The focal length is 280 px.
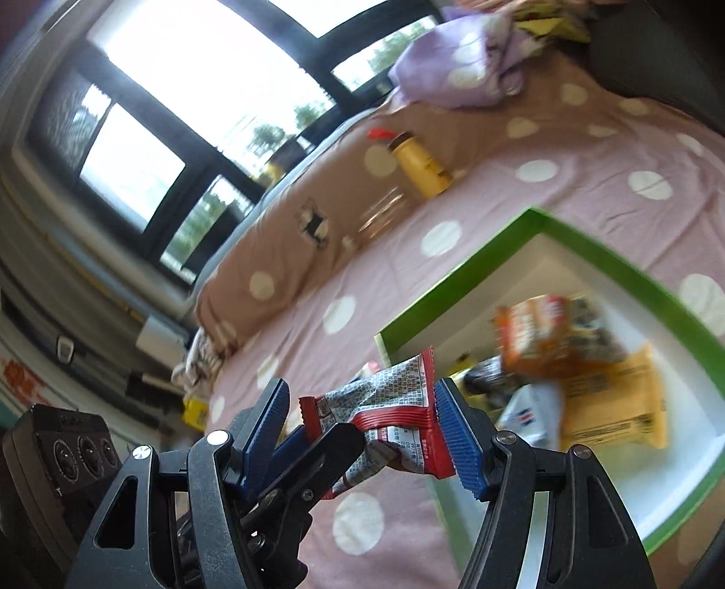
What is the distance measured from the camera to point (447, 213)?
415 millimetres

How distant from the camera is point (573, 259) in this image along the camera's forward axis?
200 millimetres

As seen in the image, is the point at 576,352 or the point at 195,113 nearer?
the point at 576,352

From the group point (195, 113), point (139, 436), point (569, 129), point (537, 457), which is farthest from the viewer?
point (139, 436)

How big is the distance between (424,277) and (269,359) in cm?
34.0

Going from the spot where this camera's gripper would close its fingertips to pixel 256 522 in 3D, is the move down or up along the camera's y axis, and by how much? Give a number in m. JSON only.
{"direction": "down", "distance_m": 0.032}

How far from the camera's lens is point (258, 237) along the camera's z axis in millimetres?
599

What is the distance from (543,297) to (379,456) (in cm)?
14.2

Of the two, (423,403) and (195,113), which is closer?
(423,403)

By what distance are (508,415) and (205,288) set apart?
0.721 meters

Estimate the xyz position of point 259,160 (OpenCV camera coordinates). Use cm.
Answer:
(-45.5, -67.5, 107.6)

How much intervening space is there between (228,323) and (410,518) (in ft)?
2.143

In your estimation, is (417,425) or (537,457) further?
(417,425)

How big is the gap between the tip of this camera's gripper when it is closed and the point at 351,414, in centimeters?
1.8

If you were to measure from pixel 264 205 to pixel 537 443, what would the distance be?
689mm

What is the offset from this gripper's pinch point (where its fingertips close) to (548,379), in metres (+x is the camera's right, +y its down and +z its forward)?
(0.127, 0.011, 0.028)

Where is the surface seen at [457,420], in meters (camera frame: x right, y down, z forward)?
(0.033, 0.037, 0.086)

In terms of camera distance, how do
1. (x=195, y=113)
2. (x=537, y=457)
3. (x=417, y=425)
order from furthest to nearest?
(x=195, y=113)
(x=417, y=425)
(x=537, y=457)

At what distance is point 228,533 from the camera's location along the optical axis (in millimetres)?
40

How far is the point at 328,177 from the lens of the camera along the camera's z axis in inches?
20.89

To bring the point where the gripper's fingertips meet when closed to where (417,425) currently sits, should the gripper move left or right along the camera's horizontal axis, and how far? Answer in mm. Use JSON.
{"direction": "right", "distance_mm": 23}

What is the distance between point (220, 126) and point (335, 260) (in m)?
0.947

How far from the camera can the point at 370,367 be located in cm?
33.5

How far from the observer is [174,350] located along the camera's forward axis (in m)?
1.036

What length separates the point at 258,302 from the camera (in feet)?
2.171

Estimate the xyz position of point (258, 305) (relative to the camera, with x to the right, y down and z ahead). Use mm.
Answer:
(-253, -13, 664)

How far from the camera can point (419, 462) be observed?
0.334ft
